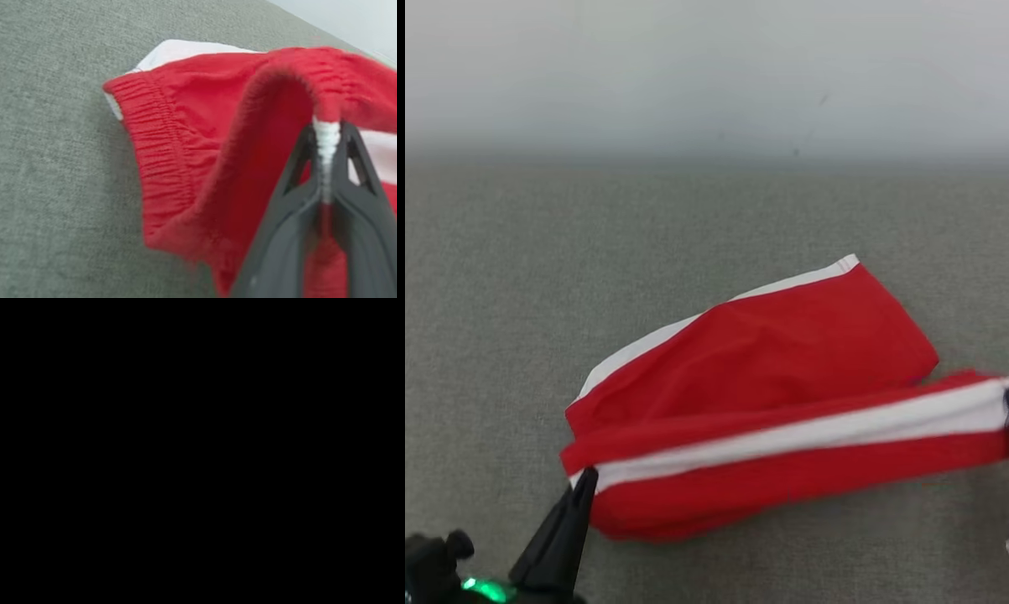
From the viewpoint of this photo, the surface at (76, 172) is 7 inches away.
From the viewpoint of this photo, the surface at (322, 17) is 24 inches away.
From the viewpoint of this photo, the surface at (17, 157) is 7 inches away.
From the viewpoint of this photo, the surface at (21, 52) is 8 inches away.
From the viewpoint of this photo, the surface at (80, 55) is 8 inches away.
